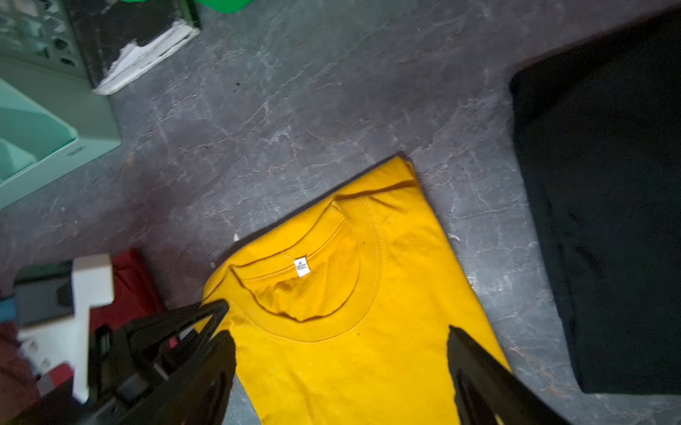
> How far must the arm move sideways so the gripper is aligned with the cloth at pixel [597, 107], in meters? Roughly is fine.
right: 0.17
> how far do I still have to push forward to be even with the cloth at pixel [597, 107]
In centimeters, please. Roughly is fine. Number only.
10
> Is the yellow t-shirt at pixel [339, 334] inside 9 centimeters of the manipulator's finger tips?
No.
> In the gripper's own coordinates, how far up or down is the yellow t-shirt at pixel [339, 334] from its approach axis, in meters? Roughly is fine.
down: 0.13
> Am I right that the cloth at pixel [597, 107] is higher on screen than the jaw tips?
Yes.
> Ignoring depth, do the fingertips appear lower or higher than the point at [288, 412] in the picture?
Higher.
